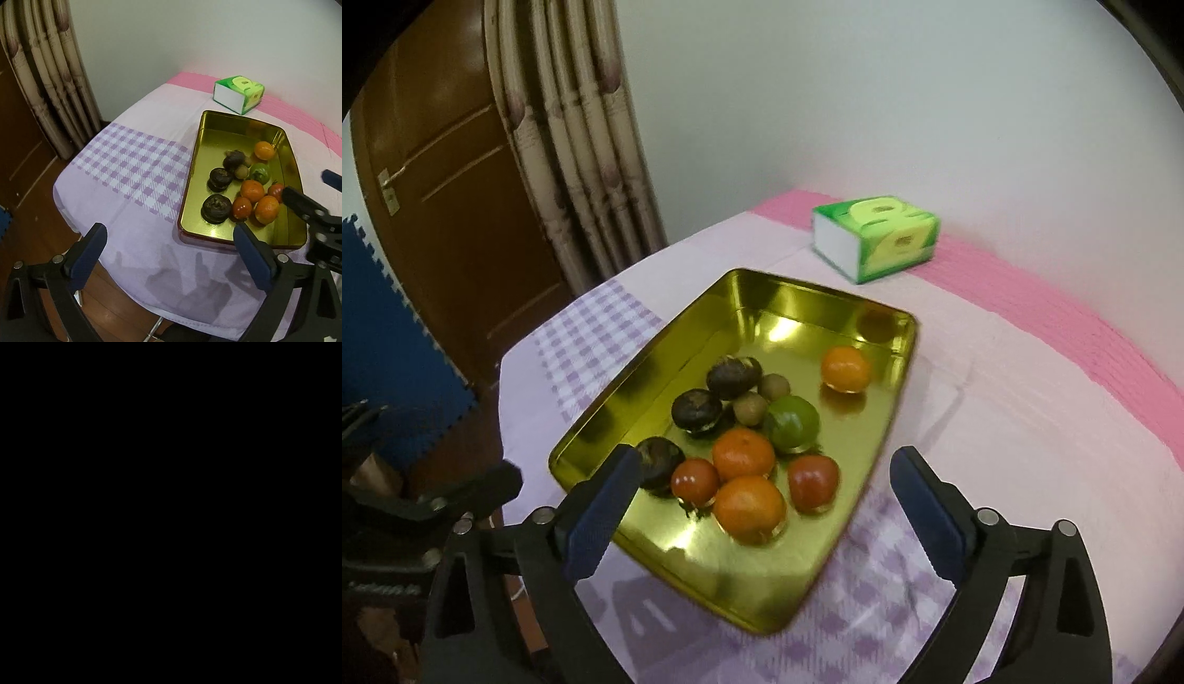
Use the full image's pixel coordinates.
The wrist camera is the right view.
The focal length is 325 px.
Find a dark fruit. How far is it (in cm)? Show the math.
Location: (734, 375)
Endpoints: (709, 390), (757, 361)
Size in the image = √((757 - 709)² + (390 - 361)²) = 56 px
Actual size ≈ 4.0 cm
Distance = focal length × actual size / size in the image = 325 × 4.0 / 56 = 23.2 cm
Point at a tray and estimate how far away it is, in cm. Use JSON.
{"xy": [679, 327], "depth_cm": 25.8}
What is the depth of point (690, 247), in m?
0.444
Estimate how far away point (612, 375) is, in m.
0.279
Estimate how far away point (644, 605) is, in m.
0.147
